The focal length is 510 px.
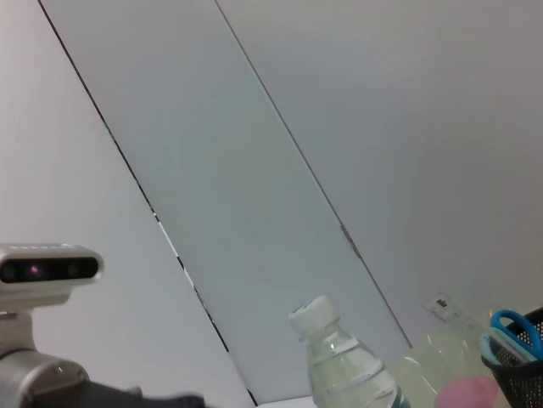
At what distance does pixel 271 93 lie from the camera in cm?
66.1

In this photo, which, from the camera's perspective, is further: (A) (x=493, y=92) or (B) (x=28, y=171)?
(B) (x=28, y=171)

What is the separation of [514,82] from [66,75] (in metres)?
0.79

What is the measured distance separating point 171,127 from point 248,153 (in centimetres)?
17.4

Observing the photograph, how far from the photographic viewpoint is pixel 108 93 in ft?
3.05

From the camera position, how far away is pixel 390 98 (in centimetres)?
54.8

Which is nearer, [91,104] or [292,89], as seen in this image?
[292,89]

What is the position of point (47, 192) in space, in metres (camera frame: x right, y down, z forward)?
(-0.384, -0.021, 0.868)

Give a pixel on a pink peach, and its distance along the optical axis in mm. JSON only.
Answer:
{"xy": [465, 394], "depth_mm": 411}

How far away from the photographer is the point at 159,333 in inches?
34.91

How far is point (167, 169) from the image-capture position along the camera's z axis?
88.1 centimetres

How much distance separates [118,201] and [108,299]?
0.18 meters

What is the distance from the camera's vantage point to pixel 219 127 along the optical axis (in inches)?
29.59

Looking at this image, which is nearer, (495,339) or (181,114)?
(495,339)

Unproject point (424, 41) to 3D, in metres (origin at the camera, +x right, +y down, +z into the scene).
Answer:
(0.144, -0.160, 0.505)

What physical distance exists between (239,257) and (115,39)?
41.5 centimetres

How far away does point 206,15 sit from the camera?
0.69 m

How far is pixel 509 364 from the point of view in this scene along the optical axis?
1.010 ft
